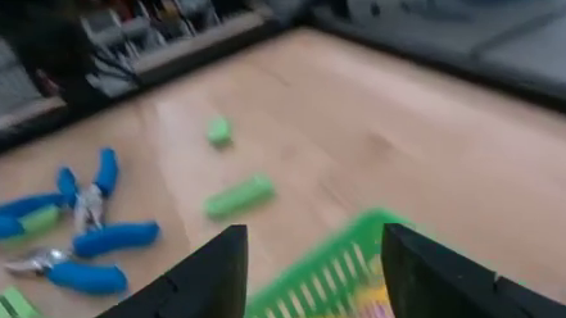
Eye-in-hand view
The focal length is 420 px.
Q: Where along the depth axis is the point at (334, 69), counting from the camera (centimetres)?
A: The camera is 51.7 cm from the point at (334, 69).
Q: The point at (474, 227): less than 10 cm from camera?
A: no
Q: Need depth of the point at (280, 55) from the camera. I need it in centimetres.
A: The camera is 60.7 cm from the point at (280, 55).
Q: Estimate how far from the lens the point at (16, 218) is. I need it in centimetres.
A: It's 36.9 cm away.
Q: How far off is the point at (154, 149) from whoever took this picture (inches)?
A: 18.5 in, roughly.
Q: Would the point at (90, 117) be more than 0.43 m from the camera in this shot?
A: yes
